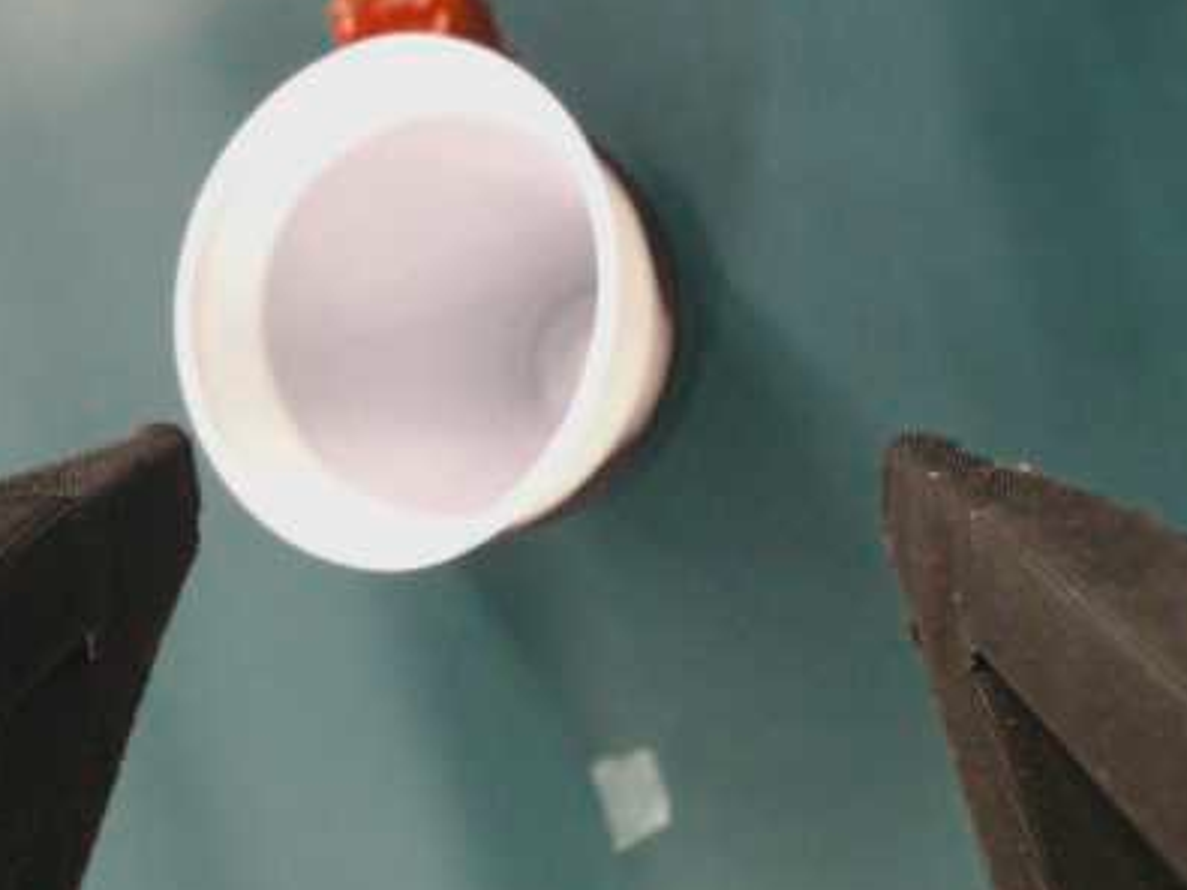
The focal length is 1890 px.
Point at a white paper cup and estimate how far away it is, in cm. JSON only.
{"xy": [425, 326], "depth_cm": 33.7}
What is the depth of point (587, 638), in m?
0.370
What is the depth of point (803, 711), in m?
0.364
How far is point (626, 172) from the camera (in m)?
0.370
